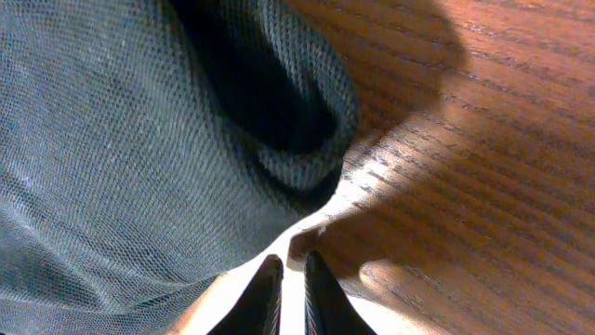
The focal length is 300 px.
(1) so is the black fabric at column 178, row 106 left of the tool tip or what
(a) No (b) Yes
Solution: (b) Yes
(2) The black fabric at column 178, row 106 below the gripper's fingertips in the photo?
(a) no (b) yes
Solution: (a) no
